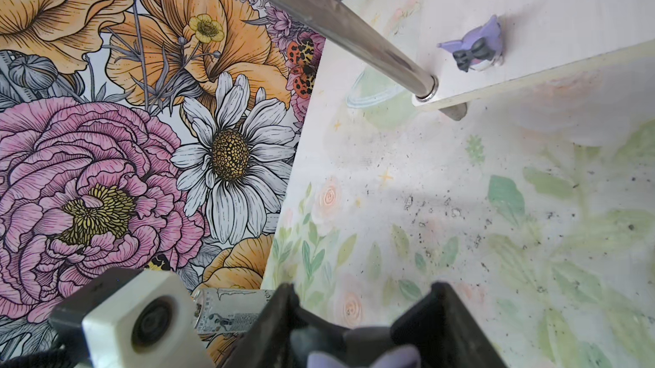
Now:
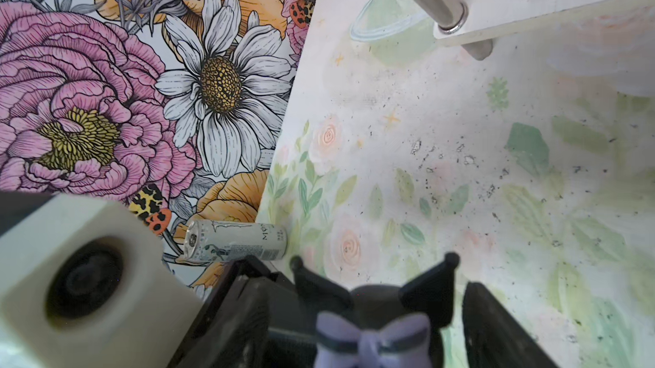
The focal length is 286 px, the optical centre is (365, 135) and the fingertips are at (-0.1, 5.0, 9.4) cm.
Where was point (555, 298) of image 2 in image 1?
[547, 347]
